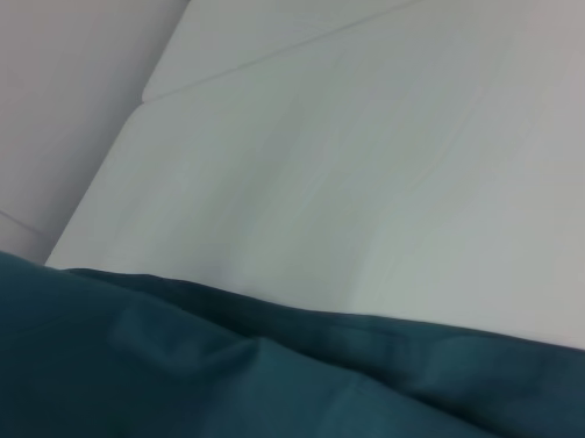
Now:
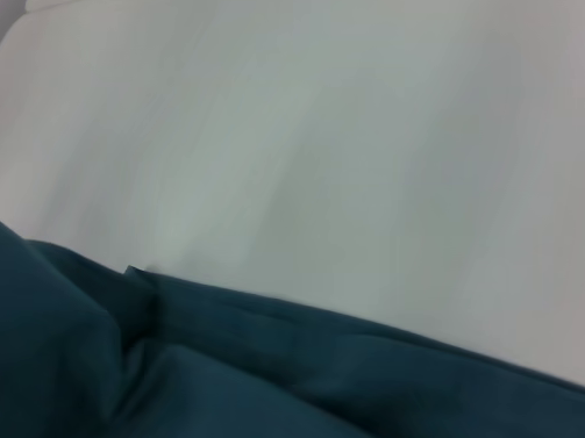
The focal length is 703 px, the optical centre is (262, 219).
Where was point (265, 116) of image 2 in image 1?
[357, 163]
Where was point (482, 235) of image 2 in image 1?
[558, 242]
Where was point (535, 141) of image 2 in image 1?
out of view
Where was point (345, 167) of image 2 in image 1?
[431, 198]
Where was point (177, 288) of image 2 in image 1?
[282, 316]
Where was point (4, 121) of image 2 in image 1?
[125, 194]
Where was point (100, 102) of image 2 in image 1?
[209, 169]
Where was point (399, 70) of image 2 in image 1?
[476, 110]
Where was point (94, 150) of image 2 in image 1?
[205, 209]
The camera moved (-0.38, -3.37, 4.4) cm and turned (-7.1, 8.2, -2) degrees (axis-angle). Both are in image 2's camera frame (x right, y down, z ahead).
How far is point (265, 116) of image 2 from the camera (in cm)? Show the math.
Match in image 1: (357, 163)
Lens distortion: small
Corrected for the turn = (357, 163) rotated by (7.1, -8.2, 2) degrees = (260, 76)
Disparity in y = 76 − 116 = -40 px
Pixels from centre = 76 − 219 = -143 px
Depth = (focal length × move down − pixels from centre × move ahead) / disparity = (703 × (-3.37) − (-143) × 4.4) / (-40) = (-2369.11 − (-629.2)) / (-40) = -1739.91 / (-40) = 43.5 cm
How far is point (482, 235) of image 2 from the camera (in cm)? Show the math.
Match in image 1: (558, 242)
Lens distortion: small
Corrected for the turn = (558, 242) rotated by (7.1, -8.2, 2) degrees = (447, 164)
Disparity in y = 164 − 235 = -71 px
Pixels from centre = 164 − 219 = -55 px
Depth = (focal length × move down − pixels from centre × move ahead) / disparity = (703 × (-3.37) − (-55) × 4.4) / (-71) = (-2369.11 − (-242)) / (-71) = -2127.11 / (-71) = 30.0 cm
